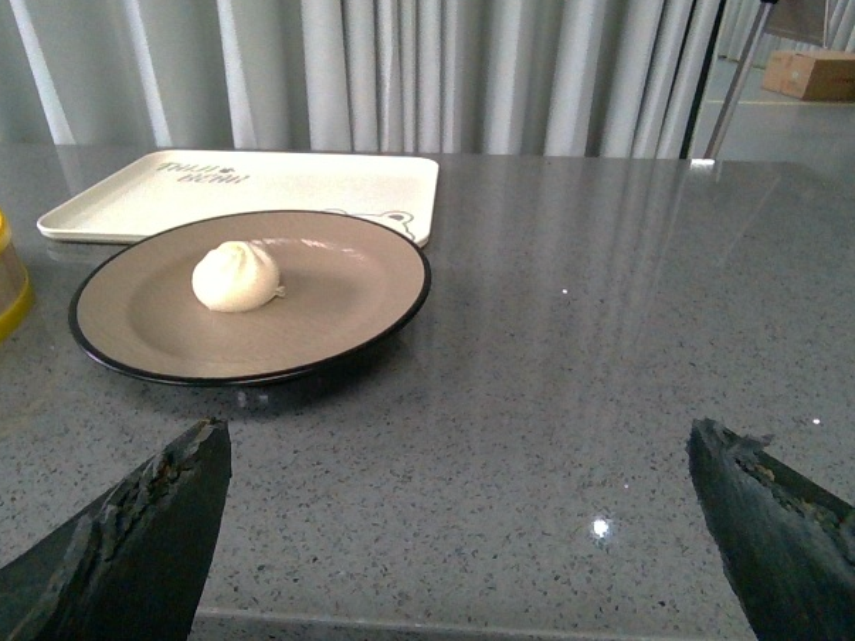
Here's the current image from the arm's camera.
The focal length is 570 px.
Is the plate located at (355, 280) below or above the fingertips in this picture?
In the picture, the plate located at (355, 280) is above the fingertips.

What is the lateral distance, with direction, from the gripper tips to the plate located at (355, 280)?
From here, 4.3cm to the left.

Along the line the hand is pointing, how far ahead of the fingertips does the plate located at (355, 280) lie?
Approximately 28.9cm.

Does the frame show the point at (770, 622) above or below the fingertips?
The point at (770, 622) appears below the fingertips in the frame.

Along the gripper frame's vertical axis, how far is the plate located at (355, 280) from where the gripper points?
You'd move 11.8cm down.

